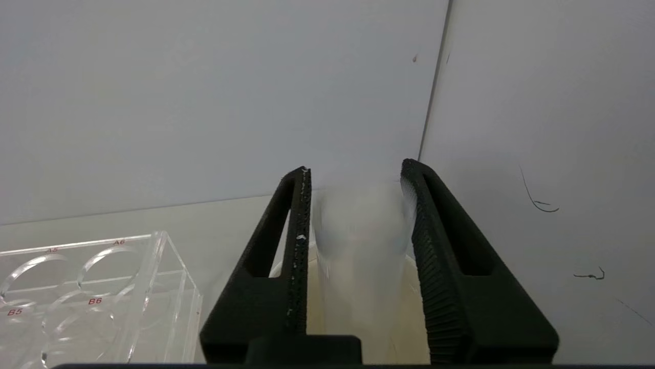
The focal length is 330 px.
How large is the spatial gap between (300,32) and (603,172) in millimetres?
187

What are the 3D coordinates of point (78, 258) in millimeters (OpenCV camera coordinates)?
(-144, 39, 188)

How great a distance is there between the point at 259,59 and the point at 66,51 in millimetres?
121

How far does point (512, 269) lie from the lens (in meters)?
0.197

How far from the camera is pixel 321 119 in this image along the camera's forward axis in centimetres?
27.2

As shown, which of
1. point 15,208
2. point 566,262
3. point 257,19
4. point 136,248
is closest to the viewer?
point 566,262

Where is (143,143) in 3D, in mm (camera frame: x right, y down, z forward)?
(-147, -36, 262)

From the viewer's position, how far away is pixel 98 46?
0.211m

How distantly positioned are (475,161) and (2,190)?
1.217ft

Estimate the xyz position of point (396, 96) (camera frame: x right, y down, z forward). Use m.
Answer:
(0.054, -0.074, 0.269)

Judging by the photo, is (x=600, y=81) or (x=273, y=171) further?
(x=273, y=171)

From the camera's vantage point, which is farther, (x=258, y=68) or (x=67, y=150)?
(x=67, y=150)

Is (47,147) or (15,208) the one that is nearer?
(47,147)

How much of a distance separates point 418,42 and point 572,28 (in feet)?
0.385

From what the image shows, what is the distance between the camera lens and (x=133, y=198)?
29.6 cm

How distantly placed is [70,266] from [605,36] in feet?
0.900

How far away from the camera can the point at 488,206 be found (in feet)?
0.705

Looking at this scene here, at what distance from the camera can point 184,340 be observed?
21.0cm

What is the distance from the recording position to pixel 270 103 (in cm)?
25.5

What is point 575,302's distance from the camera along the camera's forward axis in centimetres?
15.3

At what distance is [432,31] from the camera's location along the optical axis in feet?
0.780

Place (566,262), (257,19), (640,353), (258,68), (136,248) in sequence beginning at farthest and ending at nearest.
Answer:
(258,68) > (257,19) > (136,248) > (566,262) > (640,353)
